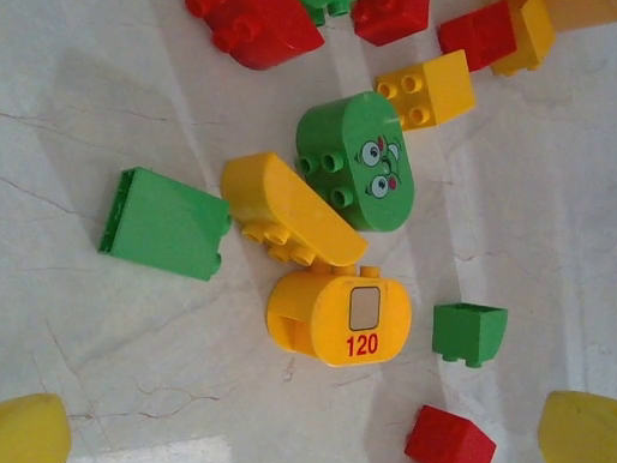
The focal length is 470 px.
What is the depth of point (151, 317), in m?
0.178
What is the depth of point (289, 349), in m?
0.218
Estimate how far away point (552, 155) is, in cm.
38.9
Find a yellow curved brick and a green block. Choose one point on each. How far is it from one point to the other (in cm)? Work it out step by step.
Yellow curved brick: at (288, 208), depth ≈ 17.8 cm
Green block: at (163, 224), depth ≈ 16.4 cm
Difference across the image ≈ 4.4 cm
Depth difference = 17.8 − 16.4 = 1.4 cm
Total distance = √(difference across the image² + depth difference²) = √(4.4² + 1.4²) = 4.6 cm
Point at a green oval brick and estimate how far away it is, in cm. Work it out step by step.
Position in the image: (354, 161)
Edges: (335, 101), (374, 230)
Span in pixels = √((374 − 335)² + (230 − 101)²) = 135 px
True span ≈ 5.8 cm
Distance = focal length × true span ÷ span in pixels = 470 × 5.8 ÷ 135 = 20.2 cm
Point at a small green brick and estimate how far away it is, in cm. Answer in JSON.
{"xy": [471, 332], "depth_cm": 27.0}
